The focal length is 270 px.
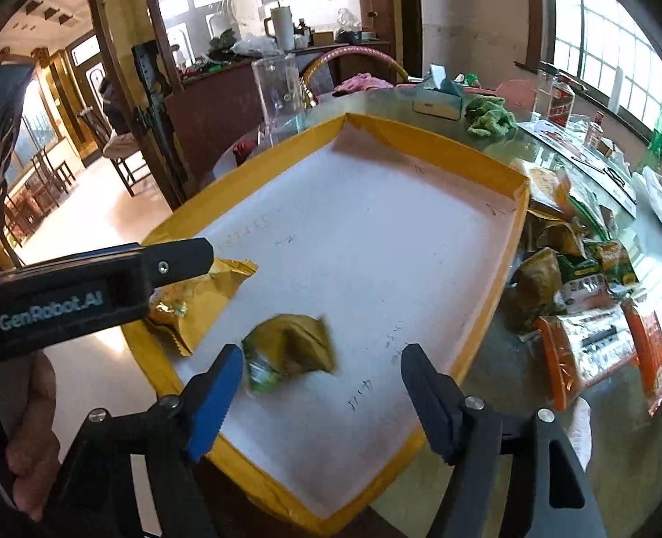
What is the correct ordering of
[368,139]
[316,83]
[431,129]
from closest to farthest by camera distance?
[368,139] → [431,129] → [316,83]

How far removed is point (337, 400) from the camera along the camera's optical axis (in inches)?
5.49

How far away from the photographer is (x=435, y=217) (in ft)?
0.734

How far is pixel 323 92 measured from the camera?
1.167m

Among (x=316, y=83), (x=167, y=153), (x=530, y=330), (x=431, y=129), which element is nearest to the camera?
(x=530, y=330)

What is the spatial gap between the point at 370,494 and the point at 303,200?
0.761 ft

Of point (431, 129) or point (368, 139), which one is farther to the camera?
point (431, 129)

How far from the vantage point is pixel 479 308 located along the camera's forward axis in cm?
16.4

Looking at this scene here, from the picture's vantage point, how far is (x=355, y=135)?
11.76 inches

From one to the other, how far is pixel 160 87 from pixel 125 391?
1.377 meters

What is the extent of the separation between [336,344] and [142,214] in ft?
7.081

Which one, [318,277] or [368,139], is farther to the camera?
[368,139]

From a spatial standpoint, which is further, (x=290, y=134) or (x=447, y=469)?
(x=290, y=134)

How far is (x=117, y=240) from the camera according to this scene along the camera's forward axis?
60.50 inches

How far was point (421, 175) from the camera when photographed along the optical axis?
26.3 centimetres

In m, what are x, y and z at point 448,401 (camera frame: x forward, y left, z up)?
(0.072, -0.037, -0.041)

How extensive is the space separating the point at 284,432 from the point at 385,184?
230mm

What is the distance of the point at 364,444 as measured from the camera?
12.2 cm

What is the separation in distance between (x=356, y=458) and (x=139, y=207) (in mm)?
2332

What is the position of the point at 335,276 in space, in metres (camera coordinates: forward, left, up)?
(0.193, -0.003, -0.005)

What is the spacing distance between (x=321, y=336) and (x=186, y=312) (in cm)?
8.7

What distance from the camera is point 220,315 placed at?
17.8 centimetres

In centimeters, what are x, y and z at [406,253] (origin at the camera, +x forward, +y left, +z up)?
(20.1, -5.8, 1.2)
